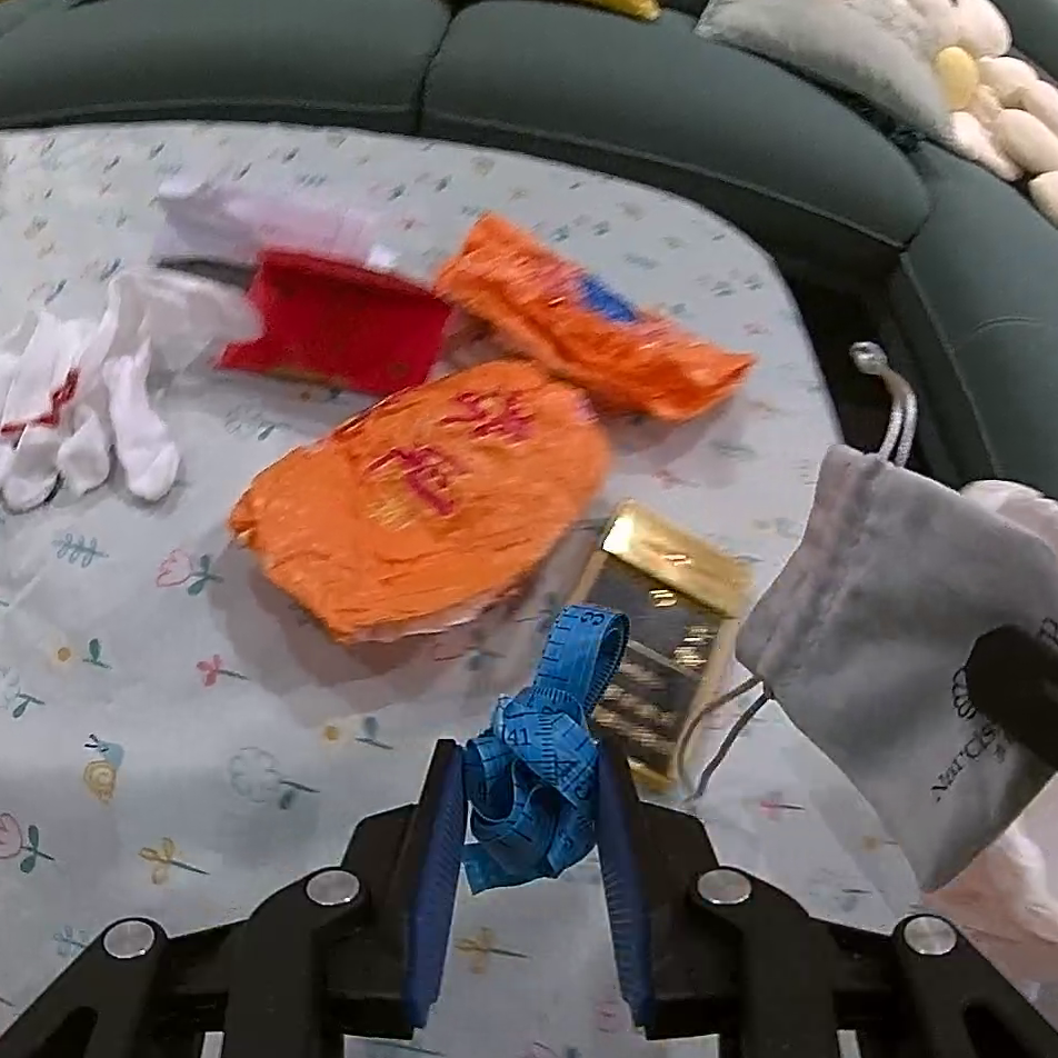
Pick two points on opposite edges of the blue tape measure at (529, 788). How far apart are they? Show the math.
Physical span: about 5.3 cm
Endpoints: (514, 884), (558, 615)
Span in the image = sqrt((558 - 514)^2 + (884 - 615)^2) = 273 px
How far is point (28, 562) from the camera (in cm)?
20.0
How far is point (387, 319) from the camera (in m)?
0.265
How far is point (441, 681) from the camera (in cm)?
21.7
